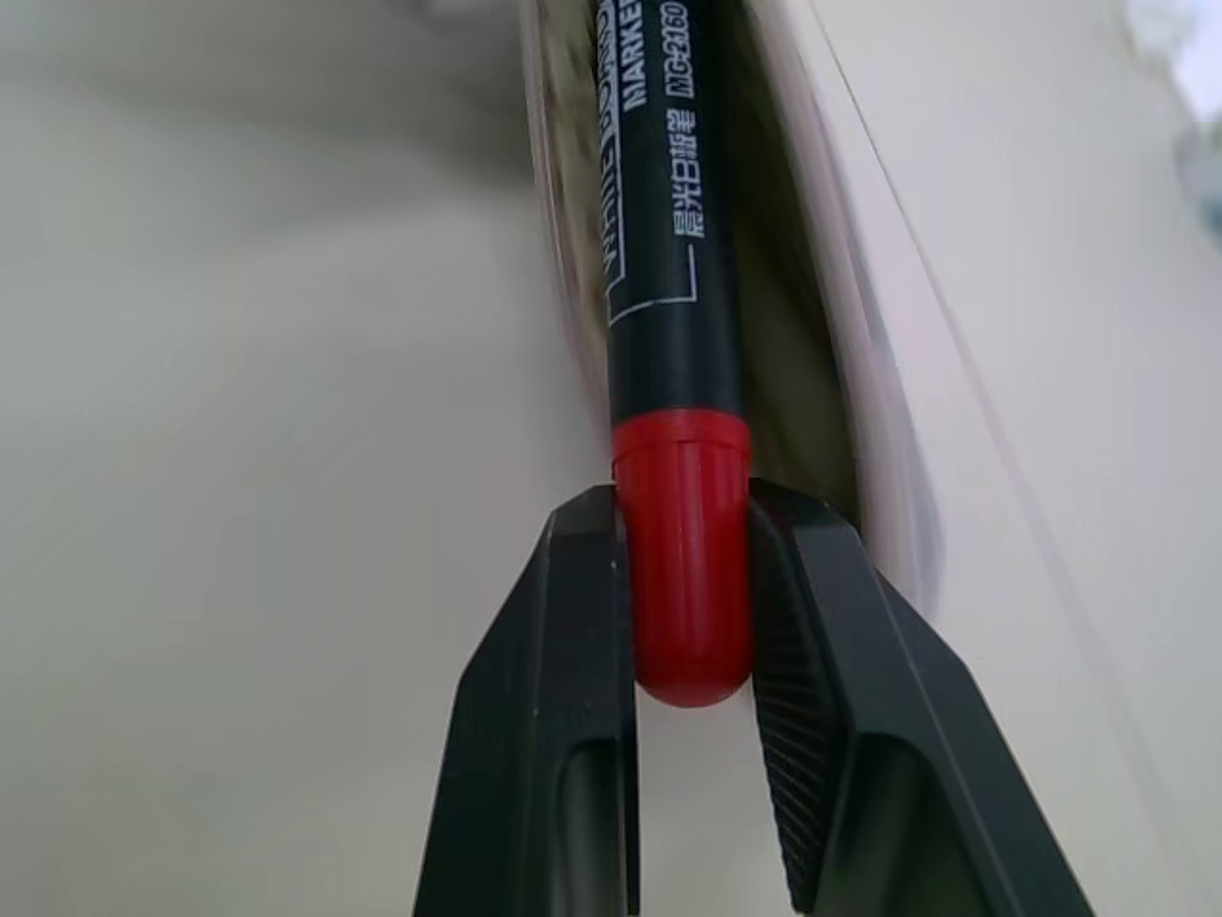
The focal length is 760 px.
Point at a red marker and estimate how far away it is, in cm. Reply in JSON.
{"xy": [657, 232], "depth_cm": 10.0}
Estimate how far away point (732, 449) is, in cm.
9.4
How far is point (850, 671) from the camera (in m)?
0.062
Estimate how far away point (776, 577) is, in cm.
7.9
